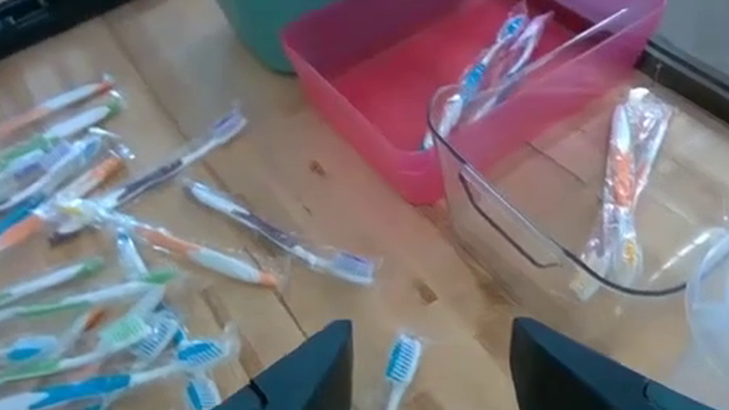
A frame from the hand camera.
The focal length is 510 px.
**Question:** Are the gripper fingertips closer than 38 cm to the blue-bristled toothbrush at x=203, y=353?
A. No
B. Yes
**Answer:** B.

